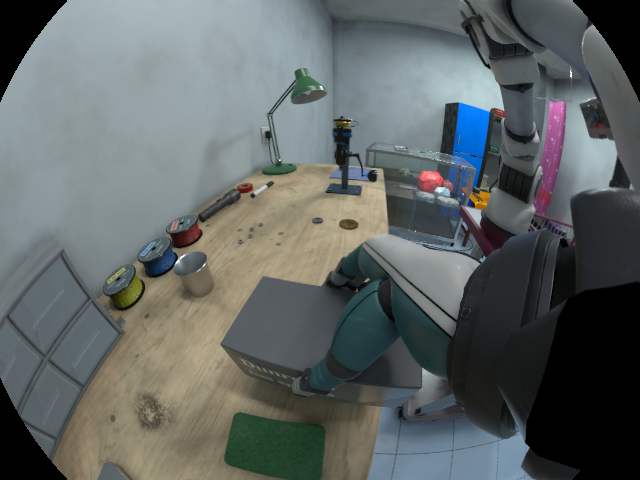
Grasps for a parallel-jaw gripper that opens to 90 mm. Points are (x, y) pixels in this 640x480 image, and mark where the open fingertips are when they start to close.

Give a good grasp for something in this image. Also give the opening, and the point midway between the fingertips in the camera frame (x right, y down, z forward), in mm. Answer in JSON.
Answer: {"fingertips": [[182, 294], [218, 273]], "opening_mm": 75, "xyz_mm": [-203, 75, 312]}

